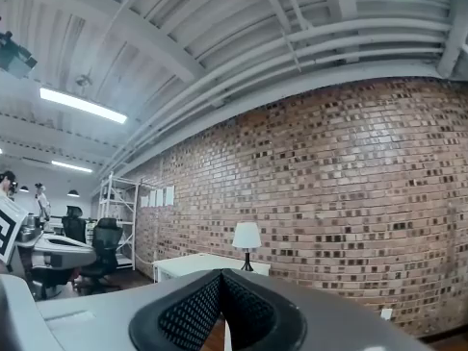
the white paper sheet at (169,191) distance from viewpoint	2196 millimeters.
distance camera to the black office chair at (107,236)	1836 millimeters.
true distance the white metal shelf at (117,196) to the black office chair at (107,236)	1156 millimeters.
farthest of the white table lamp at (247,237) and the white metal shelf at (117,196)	The white metal shelf.
